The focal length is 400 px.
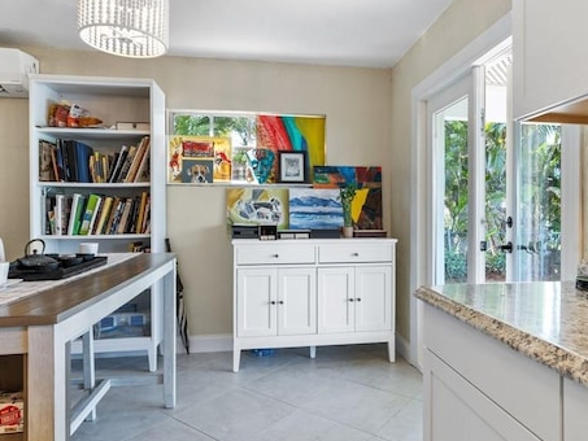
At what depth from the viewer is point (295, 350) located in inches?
126

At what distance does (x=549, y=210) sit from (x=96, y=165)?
2867 mm

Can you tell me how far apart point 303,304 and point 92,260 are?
143cm

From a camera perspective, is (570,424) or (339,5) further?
(339,5)

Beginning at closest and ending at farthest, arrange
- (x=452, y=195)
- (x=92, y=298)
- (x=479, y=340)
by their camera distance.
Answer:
1. (x=479, y=340)
2. (x=92, y=298)
3. (x=452, y=195)

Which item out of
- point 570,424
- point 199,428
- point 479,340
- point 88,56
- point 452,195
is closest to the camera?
point 570,424

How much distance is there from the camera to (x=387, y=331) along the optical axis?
2923mm

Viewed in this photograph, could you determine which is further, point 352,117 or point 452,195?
point 352,117

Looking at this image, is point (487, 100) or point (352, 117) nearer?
point (487, 100)

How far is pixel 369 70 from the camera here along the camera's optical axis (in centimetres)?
338

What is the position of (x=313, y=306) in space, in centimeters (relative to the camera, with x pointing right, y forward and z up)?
(15, 286, -62)

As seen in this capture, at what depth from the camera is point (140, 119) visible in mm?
3220

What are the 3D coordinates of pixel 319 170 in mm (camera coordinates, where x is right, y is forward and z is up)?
(223, 3290, 419)

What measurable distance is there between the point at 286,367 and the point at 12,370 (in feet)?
6.01

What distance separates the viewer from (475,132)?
84.4 inches

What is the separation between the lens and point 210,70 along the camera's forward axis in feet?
10.7

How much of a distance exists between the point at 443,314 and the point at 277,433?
52.1 inches

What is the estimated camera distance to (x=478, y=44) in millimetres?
1974

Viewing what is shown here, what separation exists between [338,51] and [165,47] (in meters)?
1.55

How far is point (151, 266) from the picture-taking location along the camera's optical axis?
192 centimetres

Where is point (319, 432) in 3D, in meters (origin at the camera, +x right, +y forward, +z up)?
(0.14, 2.02, -1.08)

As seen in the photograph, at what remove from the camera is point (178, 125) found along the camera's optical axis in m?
3.30

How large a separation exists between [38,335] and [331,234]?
238 centimetres
